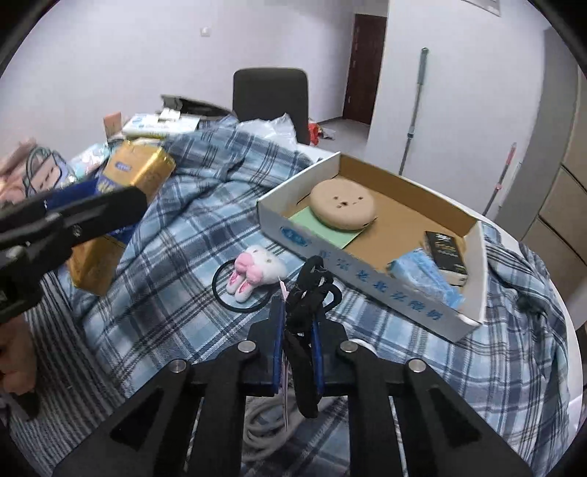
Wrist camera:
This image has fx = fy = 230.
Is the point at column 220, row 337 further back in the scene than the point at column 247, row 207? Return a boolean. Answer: False
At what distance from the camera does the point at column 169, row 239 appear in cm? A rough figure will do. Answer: Roughly 23 cm
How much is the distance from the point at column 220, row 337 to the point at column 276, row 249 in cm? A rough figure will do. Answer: Roughly 11 cm
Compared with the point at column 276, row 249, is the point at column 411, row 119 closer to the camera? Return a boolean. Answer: False
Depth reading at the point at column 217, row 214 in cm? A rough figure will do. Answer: Roughly 25 cm
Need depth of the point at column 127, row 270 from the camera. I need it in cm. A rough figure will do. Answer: Roughly 19 cm
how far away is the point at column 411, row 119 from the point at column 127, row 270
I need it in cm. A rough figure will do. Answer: Roughly 139 cm
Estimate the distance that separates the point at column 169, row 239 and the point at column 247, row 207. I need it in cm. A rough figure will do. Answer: Roughly 10 cm
